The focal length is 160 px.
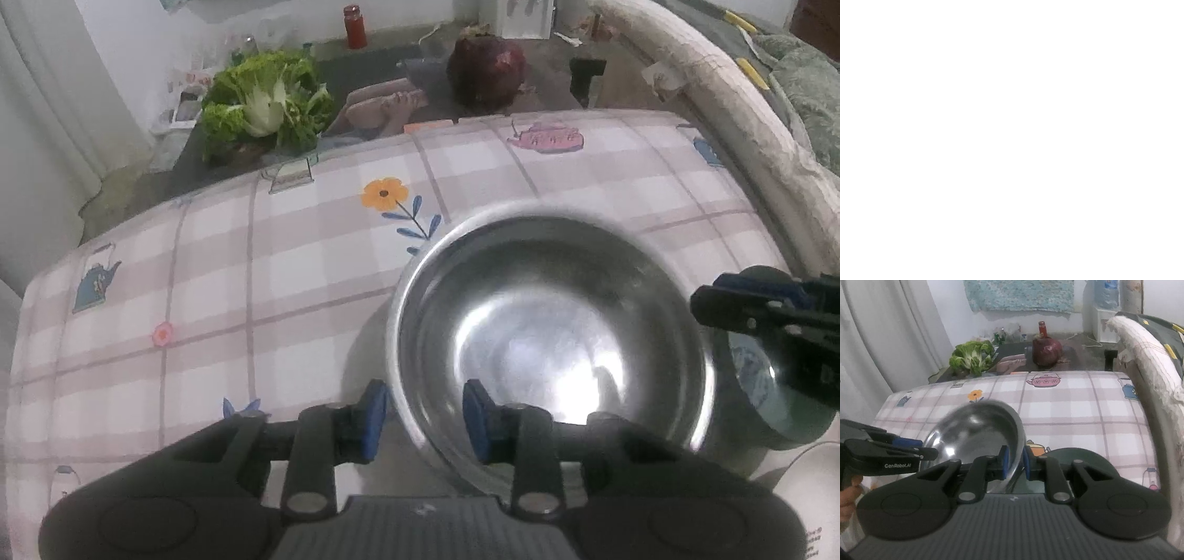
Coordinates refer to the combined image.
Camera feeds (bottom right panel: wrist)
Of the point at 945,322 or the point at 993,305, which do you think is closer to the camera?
the point at 945,322

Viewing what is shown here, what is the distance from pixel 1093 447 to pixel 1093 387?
0.141 m

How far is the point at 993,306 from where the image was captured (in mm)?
1566

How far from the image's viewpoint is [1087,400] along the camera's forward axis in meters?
0.278

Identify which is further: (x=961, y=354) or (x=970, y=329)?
(x=970, y=329)

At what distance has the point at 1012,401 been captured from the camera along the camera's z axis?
32.1cm

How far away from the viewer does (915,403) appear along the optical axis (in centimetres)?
41.0

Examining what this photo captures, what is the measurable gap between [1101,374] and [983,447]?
0.999ft

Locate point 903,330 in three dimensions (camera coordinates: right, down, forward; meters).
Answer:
(-1.073, -0.784, 1.133)

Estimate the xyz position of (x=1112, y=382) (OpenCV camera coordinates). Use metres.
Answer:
(0.213, -0.063, 0.297)

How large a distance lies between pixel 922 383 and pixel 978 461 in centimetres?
168.3

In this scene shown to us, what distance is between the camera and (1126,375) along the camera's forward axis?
30.9 cm

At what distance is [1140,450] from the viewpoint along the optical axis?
0.186 meters

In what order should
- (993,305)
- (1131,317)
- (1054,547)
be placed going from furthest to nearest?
(993,305) → (1131,317) → (1054,547)

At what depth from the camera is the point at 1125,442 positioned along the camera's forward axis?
0.202 m

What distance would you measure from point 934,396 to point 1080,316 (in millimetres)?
1756

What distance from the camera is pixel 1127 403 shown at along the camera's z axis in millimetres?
251

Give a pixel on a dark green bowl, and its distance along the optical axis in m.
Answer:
[1076, 454], 0.152 m
